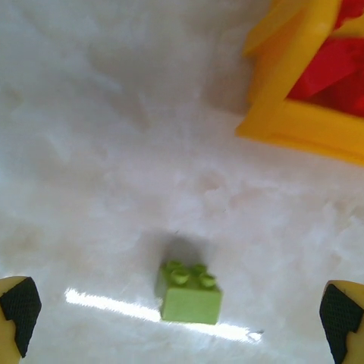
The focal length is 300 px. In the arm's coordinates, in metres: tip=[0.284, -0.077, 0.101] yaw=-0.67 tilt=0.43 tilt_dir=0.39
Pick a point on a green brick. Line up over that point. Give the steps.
Green brick: pixel (190, 294)
Going straight down, the gripper lands at: (146, 228)
Gap right in the picture ≈ 0.020 m
Gap up in the picture ≈ -0.029 m
Picture right, in the arm's axes = (cos(yaw), sin(yaw)) = (cos(-0.67), sin(-0.67)) = (0.784, -0.621)
Picture up, in the arm's axes = (-sin(yaw), cos(yaw)) = (0.621, 0.784)
Move = gap right × picture right + gap up × picture up = 0.020 × (0.784, -0.621) + (-0.029) × (0.621, 0.784) = (-0.002, -0.035) m
New position = tip + move = (0.284, -0.077) + (-0.002, -0.035) = (0.282, -0.112) m
Distance to move = √((-0.002)² + (-0.035)²) = 0.035 m
Lined up already (within 0.02 m)? 0.035 ≥ 0.02, so no
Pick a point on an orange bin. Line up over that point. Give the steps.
Orange bin: pixel (318, 133)
Going straight down, the gripper lands at: (146, 228)
Gap right in the picture ≈ 0.086 m
Gap up in the picture ≈ 0.056 m
Picture right, in the arm's axes = (cos(yaw), sin(yaw)) = (cos(-0.67), sin(-0.67)) = (0.784, -0.621)
Picture up, in the arm's axes = (-sin(yaw), cos(yaw)) = (0.621, 0.784)
Move = gap right × picture right + gap up × picture up = 0.086 × (0.784, -0.621) + 0.056 × (0.621, 0.784) = (0.102, -0.010) m
New position = tip + move = (0.284, -0.077) + (0.102, -0.010) = (0.386, -0.087) m
Distance to move = √(0.102² + (-0.010)²) = 0.102 m
Lined up already (within 0.02 m)? 0.102 ≥ 0.02, so no
